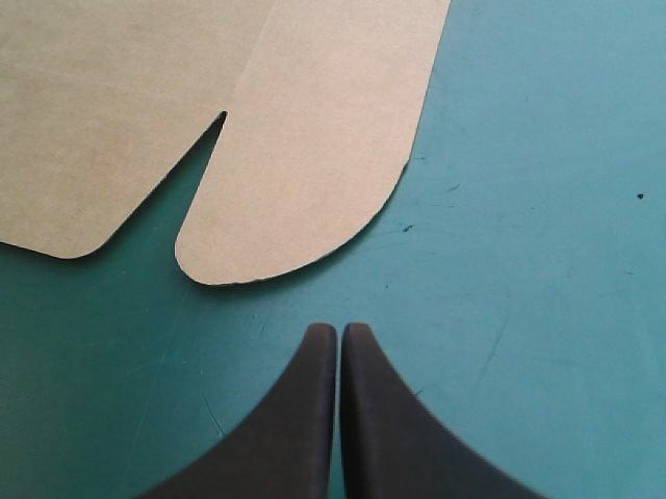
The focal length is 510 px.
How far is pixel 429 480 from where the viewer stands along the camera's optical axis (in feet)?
0.20

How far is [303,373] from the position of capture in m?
0.09

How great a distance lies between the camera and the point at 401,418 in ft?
0.26

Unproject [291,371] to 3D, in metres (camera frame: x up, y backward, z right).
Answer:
(-0.027, -0.094, -0.007)

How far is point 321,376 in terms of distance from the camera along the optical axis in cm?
9.2

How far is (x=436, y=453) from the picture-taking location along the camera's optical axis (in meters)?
0.07

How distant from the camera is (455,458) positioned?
2.71 inches

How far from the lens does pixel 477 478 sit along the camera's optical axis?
0.06m

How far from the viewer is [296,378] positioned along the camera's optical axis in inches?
3.59

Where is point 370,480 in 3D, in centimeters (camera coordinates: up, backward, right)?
(-3.1, -6.3, 0.5)

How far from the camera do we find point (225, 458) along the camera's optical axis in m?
0.07

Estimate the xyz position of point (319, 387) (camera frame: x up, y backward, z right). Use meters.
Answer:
(-0.028, -0.089, -0.002)
